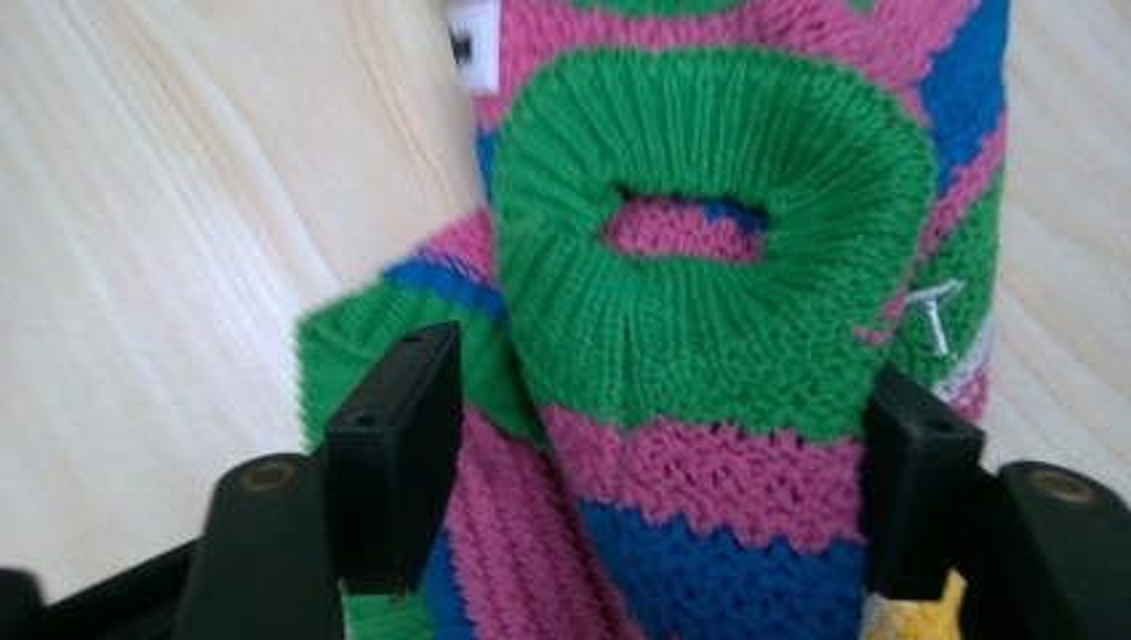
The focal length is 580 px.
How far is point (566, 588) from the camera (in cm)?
11.0
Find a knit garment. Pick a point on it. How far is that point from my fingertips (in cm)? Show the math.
Where the fingertips would meet: pixel (610, 353), depth ≈ 11.2 cm
Knit garment: pixel (721, 332), depth ≈ 6.6 cm
Forward = object depth − fingertip depth = 6.6 − 11.2 = -4.6 cm
Right of the fingertips ≈ 0.9 cm
Down from the fingertips ≈ -0.5 cm
Straight-line distance = √(forward² + right² + down²) = √((-4.6)² + 0.9² + (-0.5)²) = 4.7 cm
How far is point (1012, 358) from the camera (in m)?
0.12
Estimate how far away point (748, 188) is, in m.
0.07
